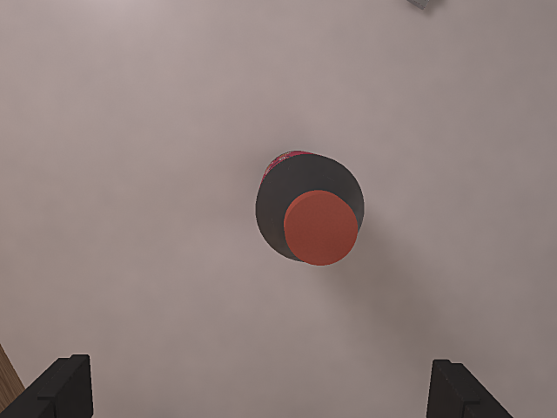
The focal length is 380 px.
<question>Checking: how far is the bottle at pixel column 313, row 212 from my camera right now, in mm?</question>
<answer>155</answer>
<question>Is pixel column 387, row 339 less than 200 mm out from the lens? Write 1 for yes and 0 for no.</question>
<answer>0</answer>
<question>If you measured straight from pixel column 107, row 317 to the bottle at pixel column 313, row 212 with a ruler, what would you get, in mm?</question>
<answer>259</answer>
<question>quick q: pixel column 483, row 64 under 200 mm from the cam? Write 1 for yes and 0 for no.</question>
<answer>0</answer>
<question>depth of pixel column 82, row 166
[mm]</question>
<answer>311</answer>
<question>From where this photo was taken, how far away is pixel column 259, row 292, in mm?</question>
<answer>331</answer>
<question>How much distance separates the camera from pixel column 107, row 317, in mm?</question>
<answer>333</answer>
